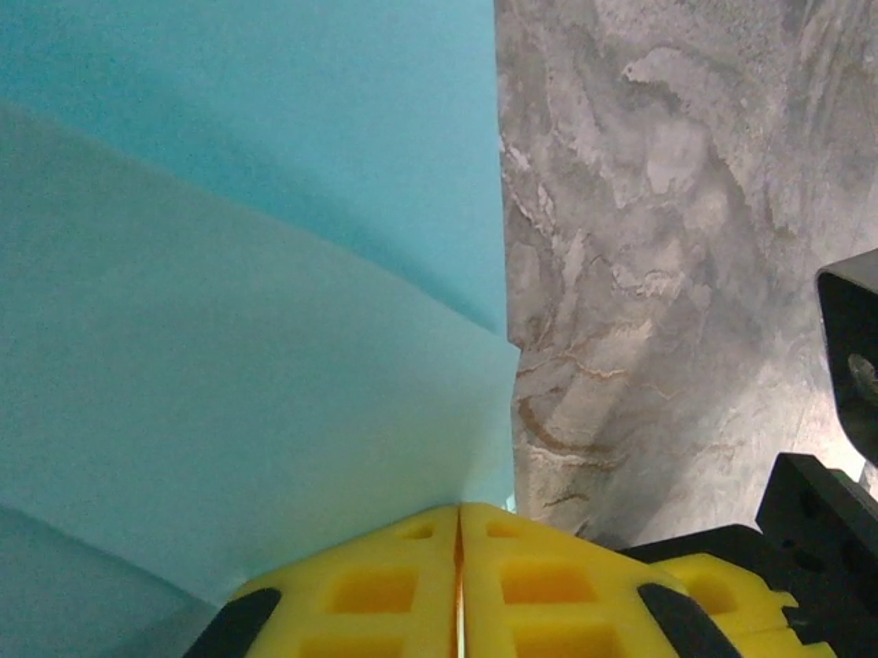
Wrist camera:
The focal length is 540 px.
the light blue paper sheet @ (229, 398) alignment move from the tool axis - left 2.5 centimeters and up 4.0 centimeters
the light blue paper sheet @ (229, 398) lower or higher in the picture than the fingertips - higher
